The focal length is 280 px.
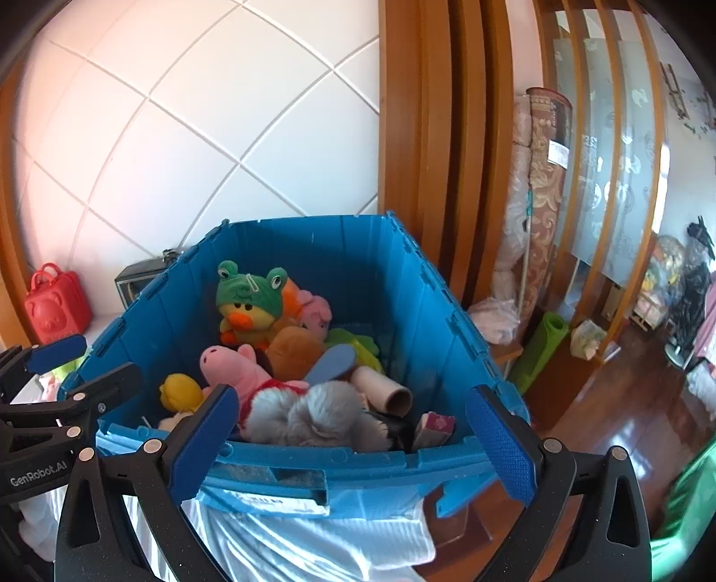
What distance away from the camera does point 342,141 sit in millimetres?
768

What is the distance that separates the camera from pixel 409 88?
0.617m

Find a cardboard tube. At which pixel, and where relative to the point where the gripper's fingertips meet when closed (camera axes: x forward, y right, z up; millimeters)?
(385,390), offset (206, 40, -70)

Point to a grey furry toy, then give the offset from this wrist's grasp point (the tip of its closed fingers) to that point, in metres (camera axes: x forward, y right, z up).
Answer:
(313,417), offset (0.069, -0.031, -0.048)

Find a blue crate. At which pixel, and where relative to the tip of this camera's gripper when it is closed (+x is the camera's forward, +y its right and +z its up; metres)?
[358,457], offset (0.019, 0.003, -0.054)

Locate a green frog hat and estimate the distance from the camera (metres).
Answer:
(249, 305), 0.433 metres

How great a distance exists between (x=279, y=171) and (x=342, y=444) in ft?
2.639

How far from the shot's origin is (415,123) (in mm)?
684

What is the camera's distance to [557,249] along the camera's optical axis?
3.426 feet

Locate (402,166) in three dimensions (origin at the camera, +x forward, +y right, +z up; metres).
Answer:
(0.752, 0.151, 0.421)

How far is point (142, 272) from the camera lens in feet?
2.184

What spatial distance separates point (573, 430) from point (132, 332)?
1.872 metres

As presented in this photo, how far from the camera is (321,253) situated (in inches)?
25.67

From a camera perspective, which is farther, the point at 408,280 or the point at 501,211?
the point at 501,211

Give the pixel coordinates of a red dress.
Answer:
[273, 384]

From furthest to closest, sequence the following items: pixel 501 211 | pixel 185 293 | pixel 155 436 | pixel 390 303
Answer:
pixel 501 211, pixel 390 303, pixel 185 293, pixel 155 436

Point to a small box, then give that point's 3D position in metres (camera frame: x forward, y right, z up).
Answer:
[436, 428], at (0.227, 0.077, -0.112)

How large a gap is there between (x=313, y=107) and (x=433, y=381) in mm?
823

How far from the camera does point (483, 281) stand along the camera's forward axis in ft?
3.394

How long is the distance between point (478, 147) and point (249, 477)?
98.0 cm

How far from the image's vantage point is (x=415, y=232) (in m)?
0.884

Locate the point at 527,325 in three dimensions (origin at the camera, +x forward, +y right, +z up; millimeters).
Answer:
(1192, 884, -99)

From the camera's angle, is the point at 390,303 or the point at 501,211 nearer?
the point at 390,303
